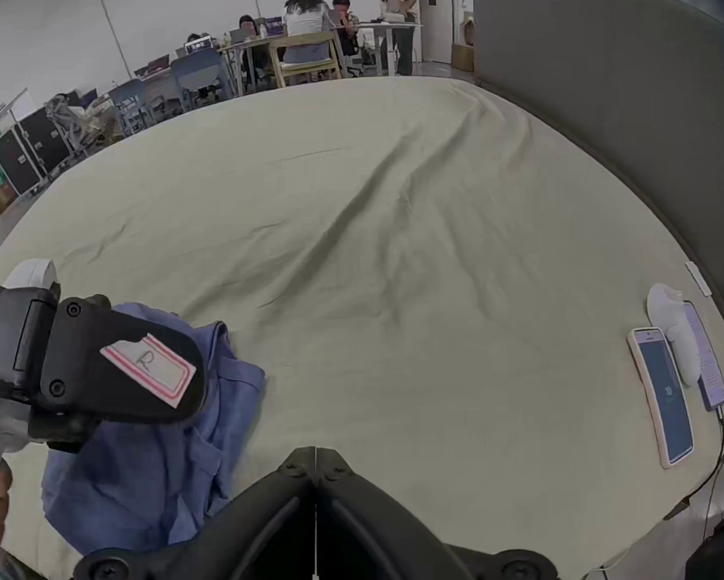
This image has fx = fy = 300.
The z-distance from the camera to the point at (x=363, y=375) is 0.238 meters.
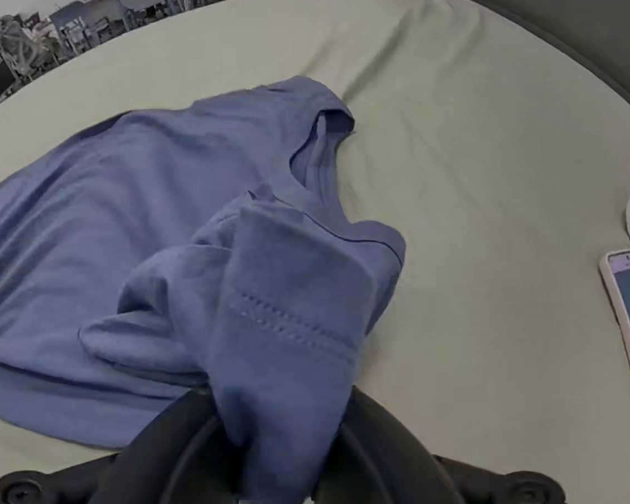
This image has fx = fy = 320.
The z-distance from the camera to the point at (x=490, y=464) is 0.144 meters.
